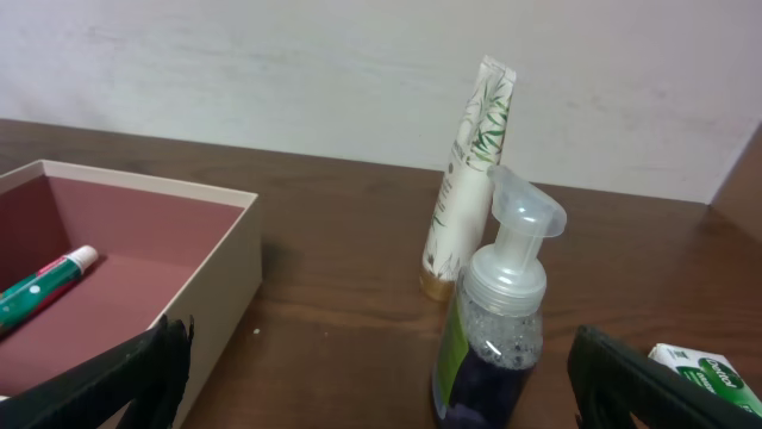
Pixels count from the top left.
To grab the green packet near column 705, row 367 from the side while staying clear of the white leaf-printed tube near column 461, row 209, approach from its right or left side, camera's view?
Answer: right
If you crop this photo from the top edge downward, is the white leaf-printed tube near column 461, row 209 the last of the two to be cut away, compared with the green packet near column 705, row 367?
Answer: no
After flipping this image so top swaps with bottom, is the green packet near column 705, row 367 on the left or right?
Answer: right
